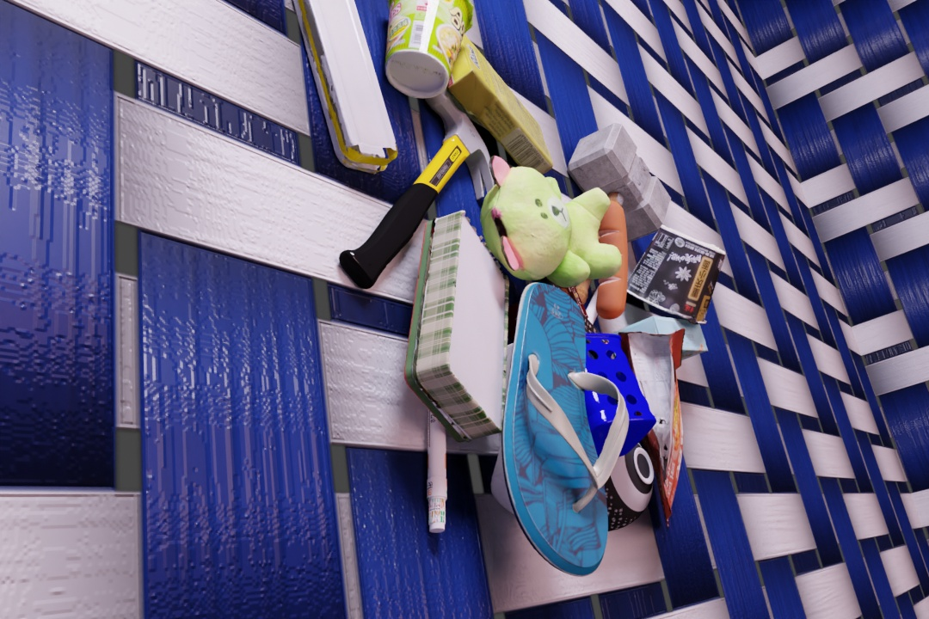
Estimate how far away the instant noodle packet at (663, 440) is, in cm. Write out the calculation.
Opposite edges: (658, 333), (668, 523)
True size across the line of sight ≈ 23.6 cm
Size in the image = √((668 − 658)² + (523 − 333)²) = 190 px
Focal length ≈ 790 px
Depth = focal length × true size ÷ size in the image = 790 × 23.6 ÷ 190 = 98.1 cm
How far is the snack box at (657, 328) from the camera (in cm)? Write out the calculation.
Opposite edges: (624, 327), (707, 350)
True size across the line of sight ≈ 12.5 cm
Size in the image = √((707 − 624)² + (350 − 327)²) = 86 px
Depth = focal length × true size ÷ size in the image = 790 × 12.5 ÷ 86 = 114.8 cm
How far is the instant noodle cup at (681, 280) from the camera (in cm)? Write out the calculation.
Opposite edges: (637, 261), (713, 292)
True size across the line of sight ≈ 12.0 cm
Size in the image = √((713 − 637)² + (292 − 261)²) = 82 px
Depth = focal length × true size ÷ size in the image = 790 × 12.0 ÷ 82 = 115.6 cm
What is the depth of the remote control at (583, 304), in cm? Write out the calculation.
Opposite edges: (575, 286), (604, 338)
True size across the line of sight ≈ 7.1 cm
Size in the image = √((604 − 575)² + (338 − 286)²) = 60 px
Depth = focal length × true size ÷ size in the image = 790 × 7.1 ÷ 60 = 93.5 cm
